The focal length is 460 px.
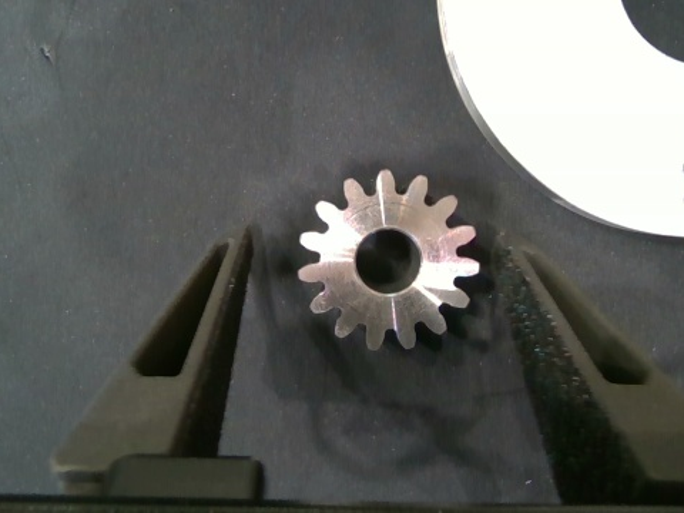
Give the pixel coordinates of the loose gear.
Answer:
(389, 257)

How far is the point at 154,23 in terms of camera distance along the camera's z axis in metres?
0.126

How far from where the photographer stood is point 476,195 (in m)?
0.130

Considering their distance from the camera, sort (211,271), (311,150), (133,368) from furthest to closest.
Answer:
1. (311,150)
2. (211,271)
3. (133,368)

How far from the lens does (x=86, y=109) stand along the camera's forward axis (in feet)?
0.421

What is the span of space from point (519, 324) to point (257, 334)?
71 mm

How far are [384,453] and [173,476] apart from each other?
90mm

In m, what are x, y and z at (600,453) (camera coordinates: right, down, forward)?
(0.041, 0.032, 0.074)

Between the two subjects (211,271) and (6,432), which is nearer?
(211,271)

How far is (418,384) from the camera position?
13.6cm

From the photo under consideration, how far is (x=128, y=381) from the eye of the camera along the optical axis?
0.075 m

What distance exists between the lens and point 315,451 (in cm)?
13.8

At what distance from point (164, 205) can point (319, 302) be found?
53 mm

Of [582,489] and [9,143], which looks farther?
[9,143]

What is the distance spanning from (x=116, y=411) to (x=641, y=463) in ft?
0.255

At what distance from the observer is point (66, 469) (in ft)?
0.206

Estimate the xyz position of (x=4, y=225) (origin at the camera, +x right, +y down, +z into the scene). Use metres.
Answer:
(-0.098, -0.009, 0.132)

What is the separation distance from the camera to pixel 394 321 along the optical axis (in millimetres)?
118
